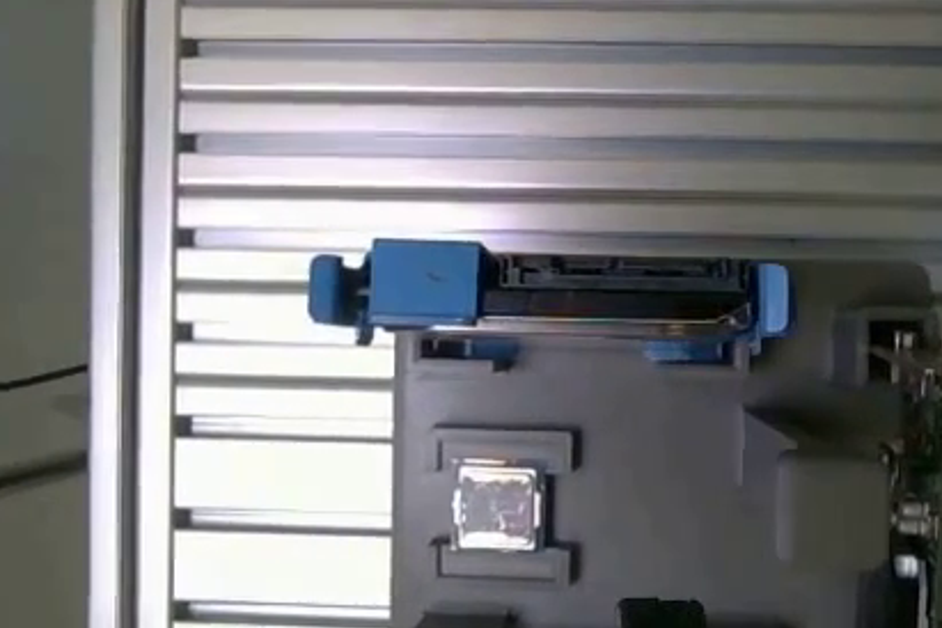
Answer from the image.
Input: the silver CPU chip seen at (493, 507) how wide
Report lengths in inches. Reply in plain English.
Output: Roughly 1.4 inches.
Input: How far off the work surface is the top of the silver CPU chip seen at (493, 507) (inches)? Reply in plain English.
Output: It reaches 0.8 inches.
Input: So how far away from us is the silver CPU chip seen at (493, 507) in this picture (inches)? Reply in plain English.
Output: Close to 14.1 inches.
